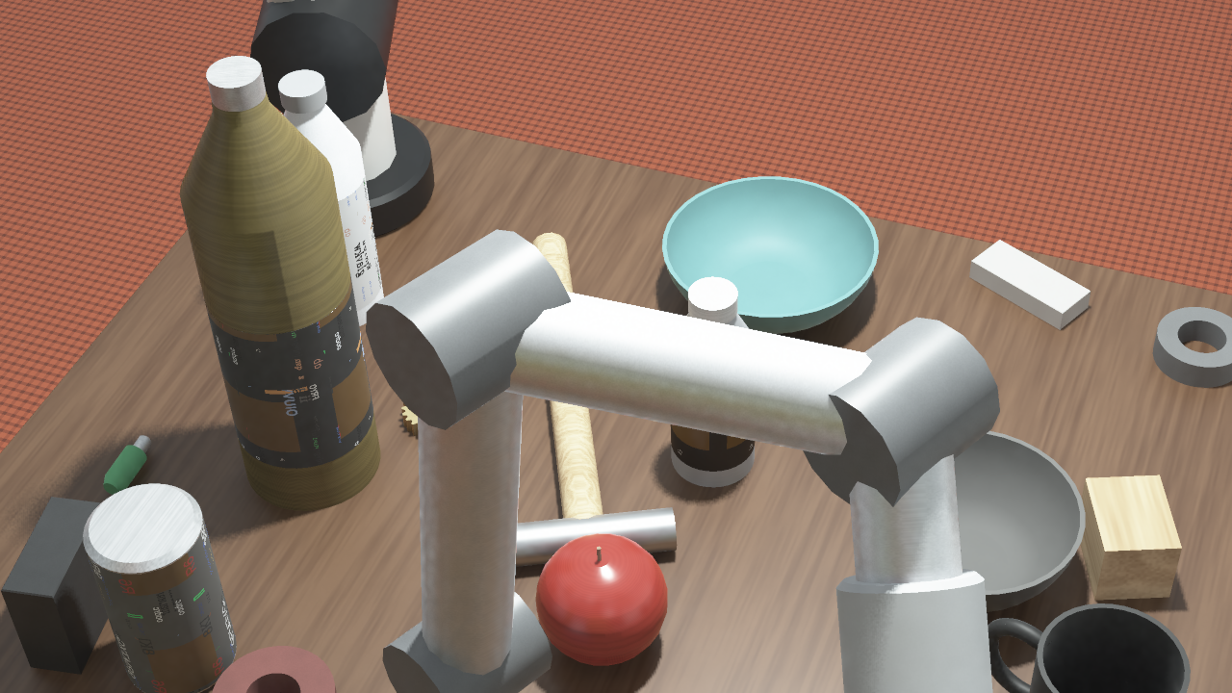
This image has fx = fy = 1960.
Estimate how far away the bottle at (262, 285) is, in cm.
113.9
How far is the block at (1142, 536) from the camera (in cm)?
119.7
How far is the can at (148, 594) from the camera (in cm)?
107.2
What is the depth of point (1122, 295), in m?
1.376
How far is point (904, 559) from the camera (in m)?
0.824
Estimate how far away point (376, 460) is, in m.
1.276
